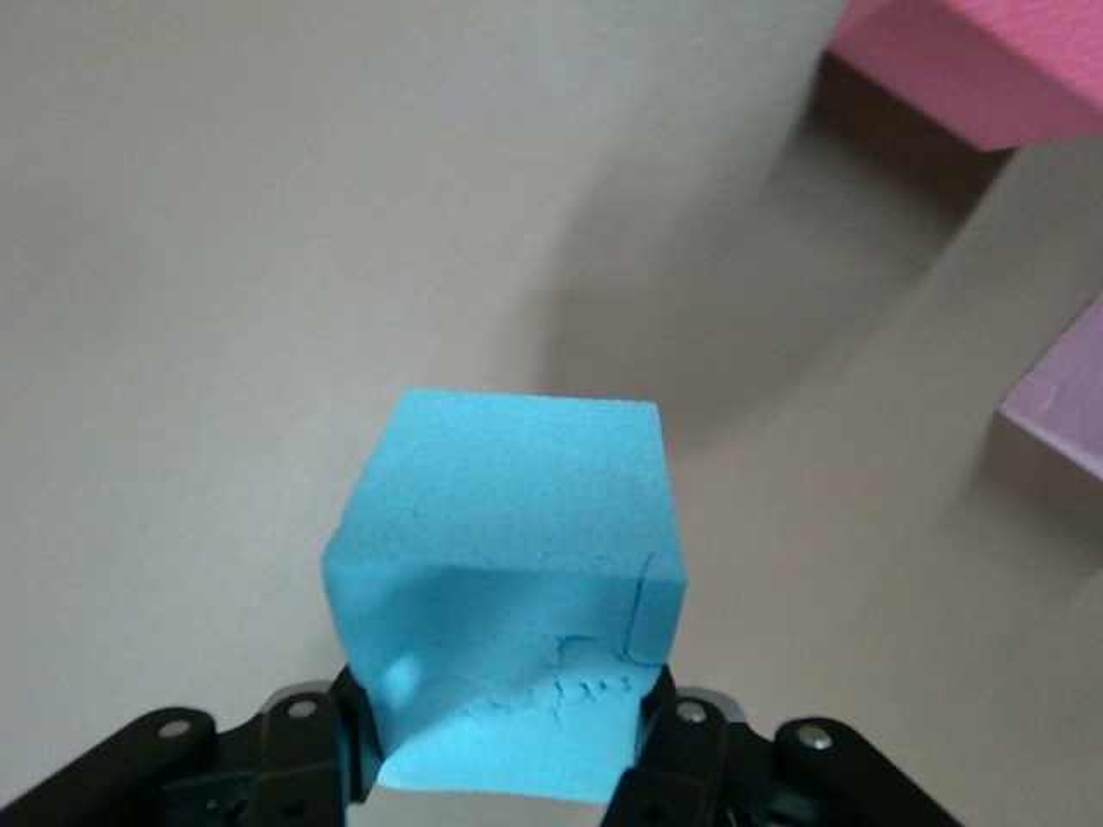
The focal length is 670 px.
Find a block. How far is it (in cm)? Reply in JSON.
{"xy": [504, 569], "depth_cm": 10.5}
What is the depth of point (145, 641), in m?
0.27
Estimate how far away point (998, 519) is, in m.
0.24
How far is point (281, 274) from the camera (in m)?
0.22
